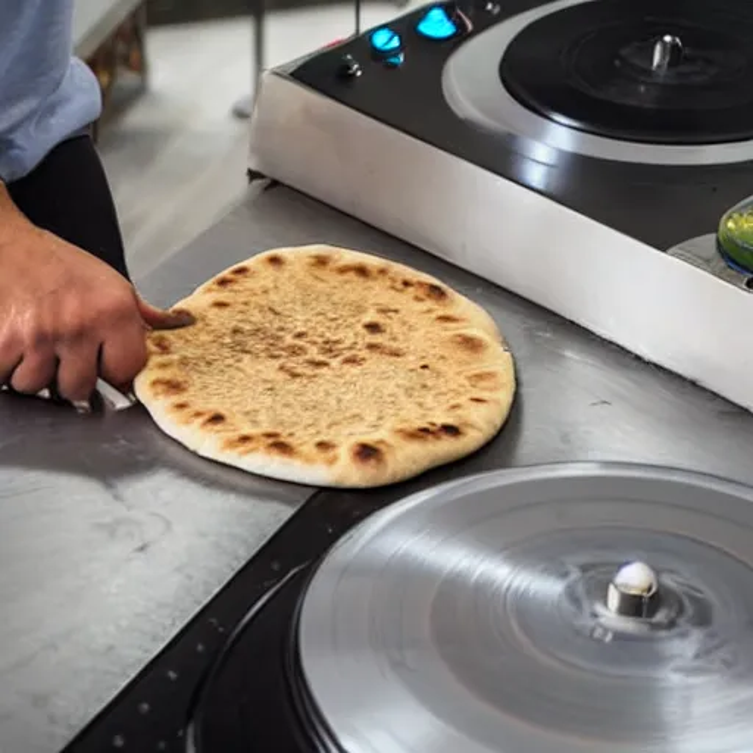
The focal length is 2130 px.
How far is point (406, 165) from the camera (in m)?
1.529
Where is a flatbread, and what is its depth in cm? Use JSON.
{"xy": [330, 369], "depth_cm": 140.3}
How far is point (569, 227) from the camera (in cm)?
144.6
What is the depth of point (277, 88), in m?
1.583
